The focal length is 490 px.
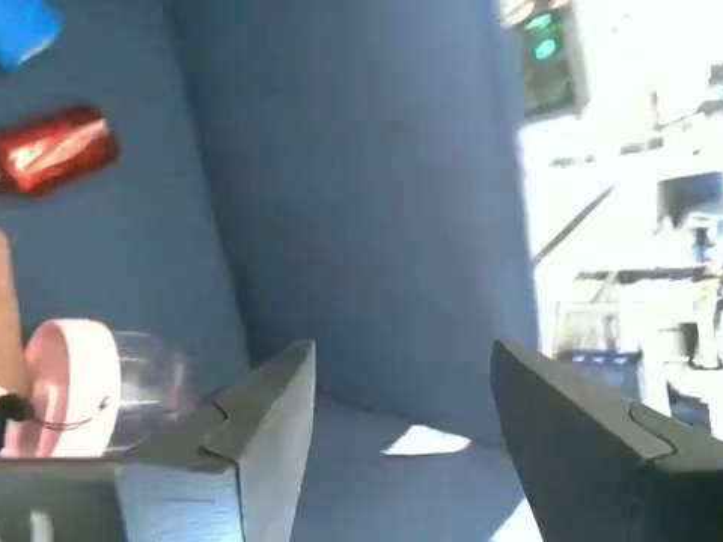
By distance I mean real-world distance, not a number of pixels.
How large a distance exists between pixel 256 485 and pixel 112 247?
13.54 inches

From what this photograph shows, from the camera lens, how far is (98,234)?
1.157 ft

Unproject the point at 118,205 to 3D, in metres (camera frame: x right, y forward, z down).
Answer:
(-0.182, 0.363, -0.049)

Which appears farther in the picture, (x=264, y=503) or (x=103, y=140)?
(x=103, y=140)

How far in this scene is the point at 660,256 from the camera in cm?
345.3

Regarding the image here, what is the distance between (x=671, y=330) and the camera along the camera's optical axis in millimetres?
3075

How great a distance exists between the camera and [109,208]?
1.177 ft

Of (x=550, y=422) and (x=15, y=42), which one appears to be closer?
(x=550, y=422)

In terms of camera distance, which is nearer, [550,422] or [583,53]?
[550,422]

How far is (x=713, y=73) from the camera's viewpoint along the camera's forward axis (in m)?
2.66

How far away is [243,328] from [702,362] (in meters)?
3.40

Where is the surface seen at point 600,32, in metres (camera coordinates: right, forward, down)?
(1.221, 2.498, -1.221)

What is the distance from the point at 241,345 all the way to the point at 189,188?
0.467 feet

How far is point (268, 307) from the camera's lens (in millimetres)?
427

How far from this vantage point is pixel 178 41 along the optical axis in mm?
403

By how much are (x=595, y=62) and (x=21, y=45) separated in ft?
9.07

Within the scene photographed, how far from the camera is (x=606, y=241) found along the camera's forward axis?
11.810 feet

